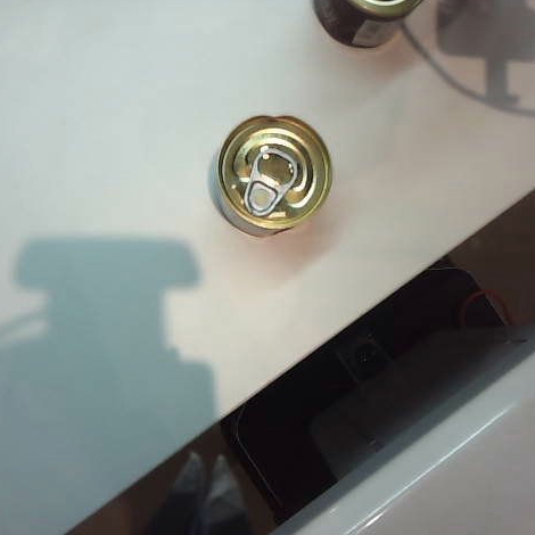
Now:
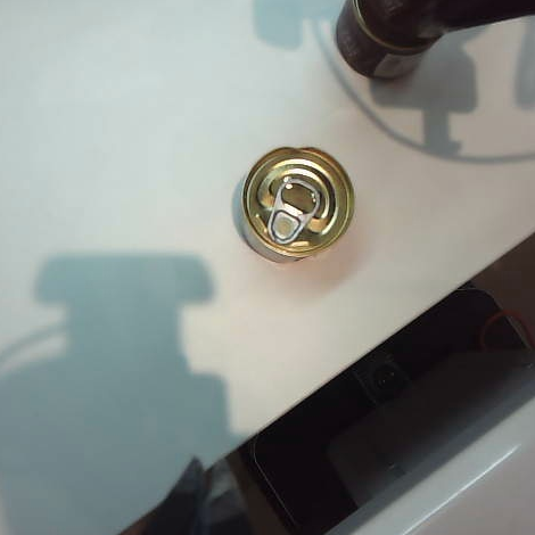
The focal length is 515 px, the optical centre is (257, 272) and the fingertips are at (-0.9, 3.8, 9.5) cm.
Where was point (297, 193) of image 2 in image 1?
[274, 163]
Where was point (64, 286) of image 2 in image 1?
[44, 271]
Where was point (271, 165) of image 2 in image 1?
[247, 135]
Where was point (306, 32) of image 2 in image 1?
out of view
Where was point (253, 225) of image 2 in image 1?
[229, 198]
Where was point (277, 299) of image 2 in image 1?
[255, 274]
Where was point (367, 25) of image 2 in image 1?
out of view
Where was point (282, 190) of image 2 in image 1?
[259, 160]
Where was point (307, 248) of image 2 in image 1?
[285, 220]
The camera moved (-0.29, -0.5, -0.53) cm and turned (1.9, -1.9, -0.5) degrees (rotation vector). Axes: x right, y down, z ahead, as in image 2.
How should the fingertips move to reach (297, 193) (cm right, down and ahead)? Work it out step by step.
Same point in image 1: (274, 163)
Lens distortion: small
Corrected for the turn = (274, 163) rotated by (-1.9, 1.9, 0.5) degrees = (292, 181)
Disparity in y = 181 - 193 = -12 px
Pixels from centre = 181 - 272 = -91 px
Depth = (focal length × move down - pixels from centre × move ahead) / disparity = (515 × (-0.5) - (-91) × (-0.53)) / (-12) = (-257.5 - 48.23) / (-12) = -305.73 / (-12) = 25.5 cm
Right of the camera = (x - centre x) × depth / focal length = (297 - 257) × 25.5 / 515 = 2.0 cm
Down from the camera = (y - centre y) × depth / focal length = (193 - 272) × 25.5 / 515 = -3.9 cm
From the fingertips = (right, down, depth) - fingertips = (2.0, -3.9, 25.5) - (-0.9, 3.8, 9.5) = (2.9, -7.7, 16.0) cm
Would closing now pinch that exact spot? no
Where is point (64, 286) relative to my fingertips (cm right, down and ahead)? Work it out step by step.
Same point in image 1: (44, 271)
Lens distortion: small
Corrected for the turn = (44, 271) rotated by (-1.9, 1.9, 0.5) degrees = (64, 286)
Disparity in x = 64 - 64 = 0 px, too small to triangulate
Depth by eye ≈ 26.9 cm
Right of the camera = (x - centre x) × depth / focal length = (64 - 257) × 26.9 / 515 = -10.1 cm
Down from the camera = (y - centre y) × depth / focal length = (286 - 272) × 26.9 / 515 = 0.7 cm
From the fingertips = (right, down, depth) - fingertips = (-10.1, 0.7, 26.9) - (-0.9, 3.8, 9.5) = (-9.2, -3.1, 17.4) cm
Would closing now pinch that exact spot? no
